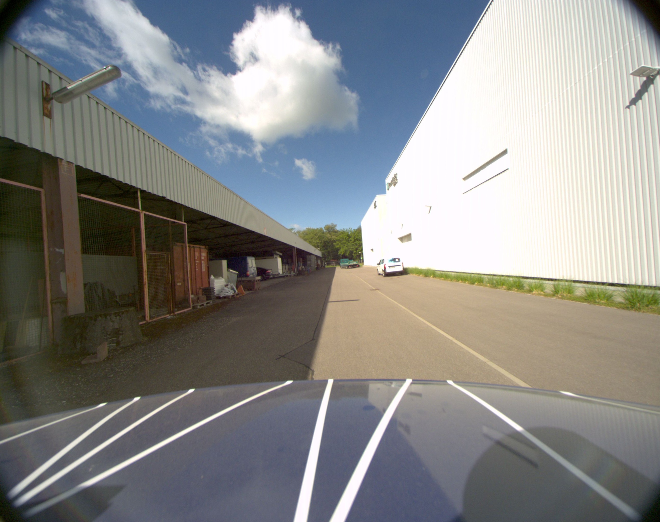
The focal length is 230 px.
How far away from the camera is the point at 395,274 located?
76.1 ft

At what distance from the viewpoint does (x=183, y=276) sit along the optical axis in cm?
932

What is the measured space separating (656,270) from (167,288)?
1439 centimetres

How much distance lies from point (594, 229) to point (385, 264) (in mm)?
13298

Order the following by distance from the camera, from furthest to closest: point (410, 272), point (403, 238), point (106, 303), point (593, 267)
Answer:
point (403, 238)
point (410, 272)
point (593, 267)
point (106, 303)

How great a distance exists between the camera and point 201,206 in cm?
944

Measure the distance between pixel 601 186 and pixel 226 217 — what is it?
48.3ft

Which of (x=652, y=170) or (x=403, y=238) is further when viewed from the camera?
(x=403, y=238)

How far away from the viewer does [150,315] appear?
6.78 m

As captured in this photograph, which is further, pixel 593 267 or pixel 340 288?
pixel 340 288

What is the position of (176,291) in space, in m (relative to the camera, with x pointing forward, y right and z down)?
(8.98, -5.99, 1.09)

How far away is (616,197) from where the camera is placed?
23.7 ft

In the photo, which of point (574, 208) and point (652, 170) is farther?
point (574, 208)

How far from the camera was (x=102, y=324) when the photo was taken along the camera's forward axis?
173 inches

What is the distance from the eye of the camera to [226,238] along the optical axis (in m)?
23.7

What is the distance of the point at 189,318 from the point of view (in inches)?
301

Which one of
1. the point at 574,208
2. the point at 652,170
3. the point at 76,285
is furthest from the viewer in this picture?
the point at 574,208

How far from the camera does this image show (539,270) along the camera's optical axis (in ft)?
33.6

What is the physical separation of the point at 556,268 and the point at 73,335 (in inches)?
585

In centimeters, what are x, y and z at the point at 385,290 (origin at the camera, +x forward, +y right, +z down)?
(1313, 304, 155)

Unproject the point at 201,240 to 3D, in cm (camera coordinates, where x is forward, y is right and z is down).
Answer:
(2381, -1333, -237)

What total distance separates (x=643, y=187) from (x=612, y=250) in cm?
194

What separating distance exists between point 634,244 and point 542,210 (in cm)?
344
